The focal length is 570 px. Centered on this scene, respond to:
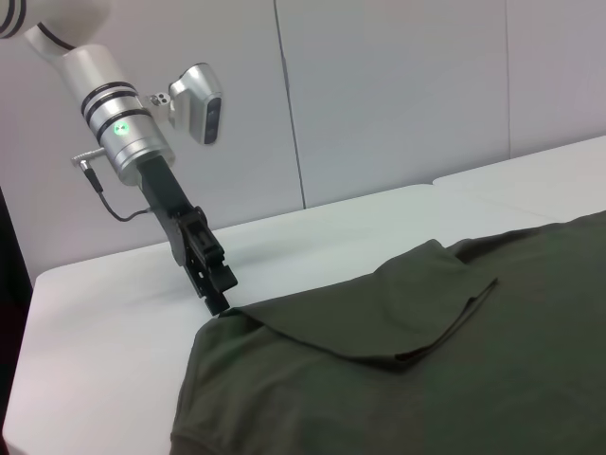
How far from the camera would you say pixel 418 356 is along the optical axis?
428mm

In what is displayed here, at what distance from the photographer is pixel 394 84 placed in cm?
89.9

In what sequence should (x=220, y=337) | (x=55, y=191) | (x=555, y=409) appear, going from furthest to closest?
1. (x=55, y=191)
2. (x=220, y=337)
3. (x=555, y=409)

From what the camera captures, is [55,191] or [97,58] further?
[55,191]

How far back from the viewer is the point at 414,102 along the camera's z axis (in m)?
0.918

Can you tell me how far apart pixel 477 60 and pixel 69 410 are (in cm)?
78.9

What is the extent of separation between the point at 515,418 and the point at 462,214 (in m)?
0.431

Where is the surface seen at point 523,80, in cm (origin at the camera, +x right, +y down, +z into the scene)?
(36.2, -25.2, 97.5)

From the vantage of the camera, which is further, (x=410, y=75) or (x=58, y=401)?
(x=410, y=75)

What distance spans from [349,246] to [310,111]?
26.4cm

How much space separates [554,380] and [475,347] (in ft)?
0.207

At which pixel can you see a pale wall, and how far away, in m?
[398,95], 0.906 m

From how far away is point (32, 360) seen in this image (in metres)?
0.540

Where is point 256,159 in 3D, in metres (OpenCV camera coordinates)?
(-0.078, -0.105, 0.857)

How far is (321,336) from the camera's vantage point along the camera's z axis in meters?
0.478

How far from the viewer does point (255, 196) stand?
872mm

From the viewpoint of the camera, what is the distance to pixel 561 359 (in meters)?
0.397

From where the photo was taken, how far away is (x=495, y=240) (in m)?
0.615
